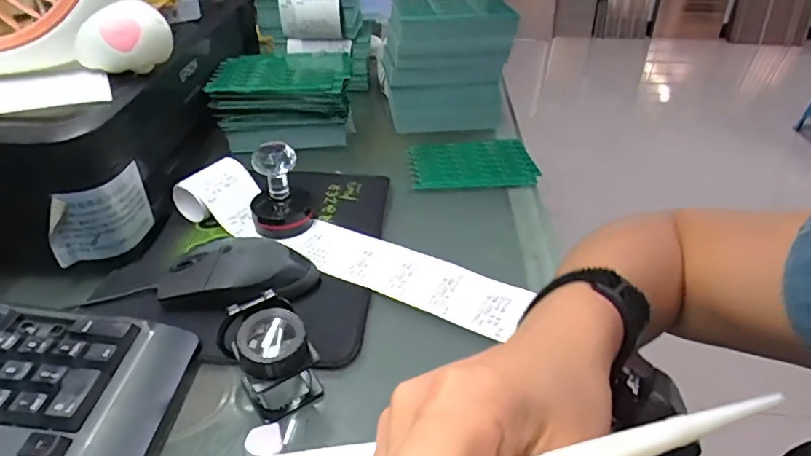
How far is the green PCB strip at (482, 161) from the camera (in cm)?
57.0
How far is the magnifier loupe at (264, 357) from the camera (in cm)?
31.2
